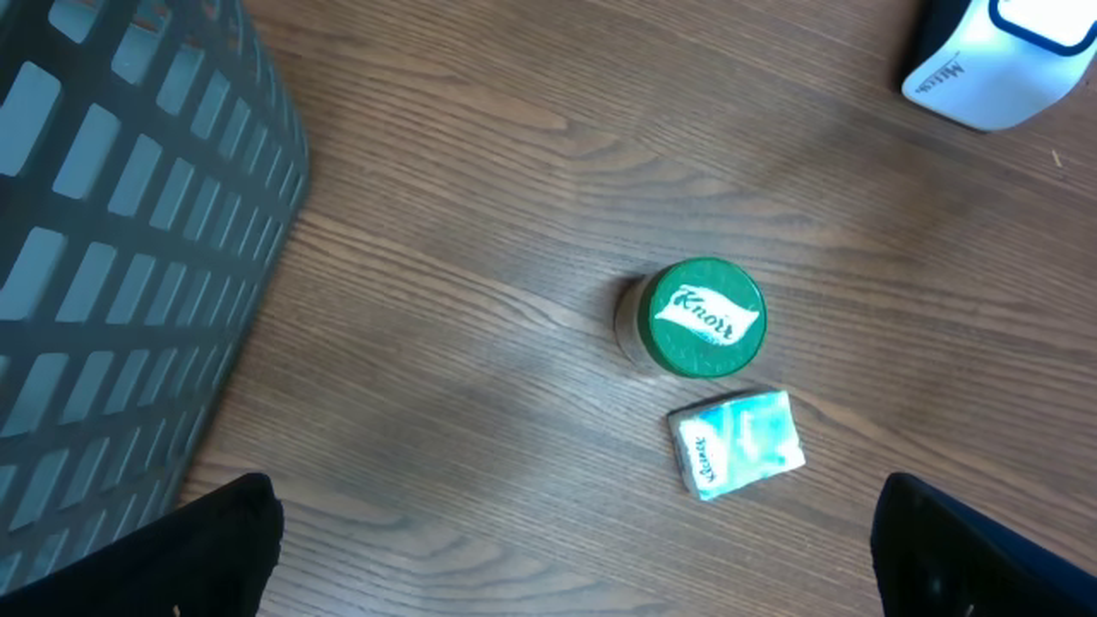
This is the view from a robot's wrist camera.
Query: Would light from a torch held at the white scanner have to travel left or right across the picture to reach the mint-green printed packet at (x=737, y=439)?
Result: Left
Query: To centre the mint-green printed packet at (x=737, y=439), which direction would be counterproductive to pan, left or right?
Result: Left
Query: If you push the grey plastic basket at (x=155, y=146) toward the centre of the photo, on which side of it are you, left or right?
Result: Left
Query: To slide the green-lidded jar horizontally in the image until it touches the white scanner, which way does the green-lidded jar move, right or left?
Result: Right
